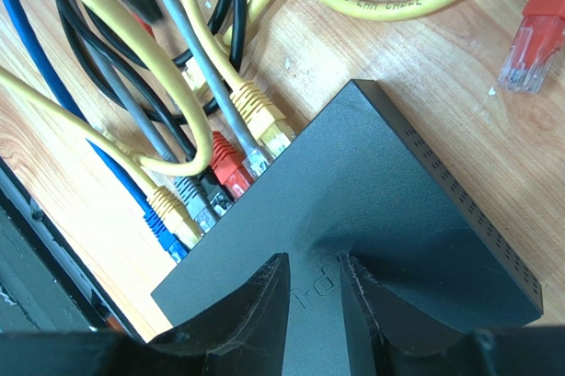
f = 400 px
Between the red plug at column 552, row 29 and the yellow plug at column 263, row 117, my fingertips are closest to the yellow plug.
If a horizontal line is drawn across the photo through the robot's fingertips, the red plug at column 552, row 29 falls above it.
